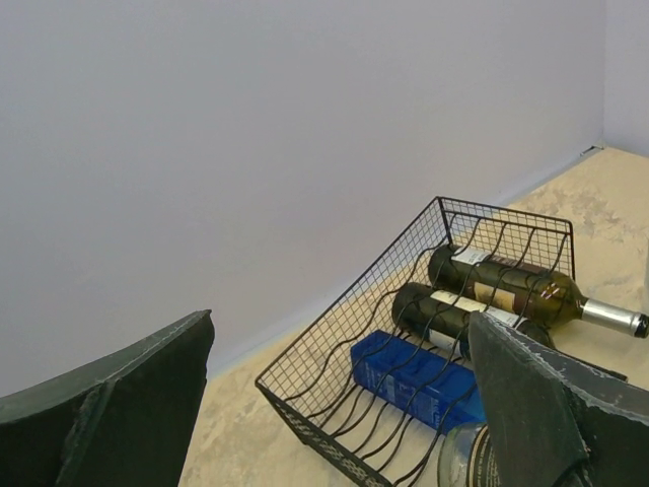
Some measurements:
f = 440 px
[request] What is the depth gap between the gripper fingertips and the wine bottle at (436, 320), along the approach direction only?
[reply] 0.227 m
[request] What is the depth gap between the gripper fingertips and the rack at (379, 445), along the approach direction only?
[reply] 0.094 m
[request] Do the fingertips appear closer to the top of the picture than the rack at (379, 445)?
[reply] yes
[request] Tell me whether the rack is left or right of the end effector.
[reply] right
